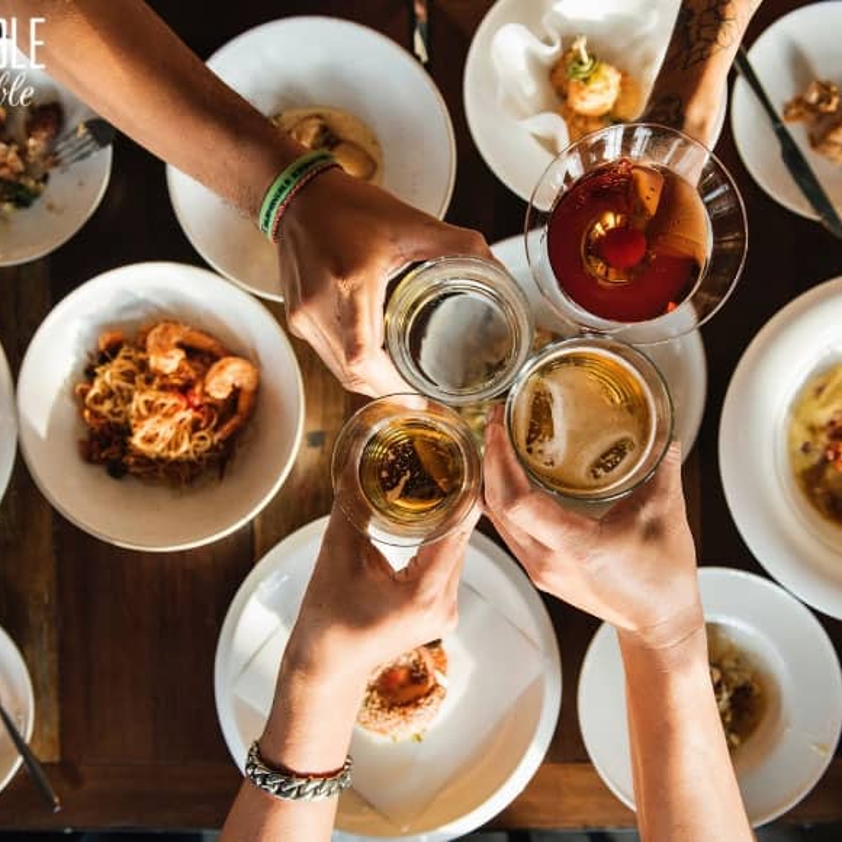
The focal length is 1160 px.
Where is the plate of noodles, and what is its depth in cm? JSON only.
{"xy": [160, 405], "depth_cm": 88.9}
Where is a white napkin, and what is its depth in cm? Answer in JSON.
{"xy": [456, 723], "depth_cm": 92.1}
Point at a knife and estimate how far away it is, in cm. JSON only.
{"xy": [793, 153], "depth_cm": 89.4}
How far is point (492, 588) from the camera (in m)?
0.911
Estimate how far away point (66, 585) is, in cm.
94.1
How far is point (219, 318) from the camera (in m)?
0.892
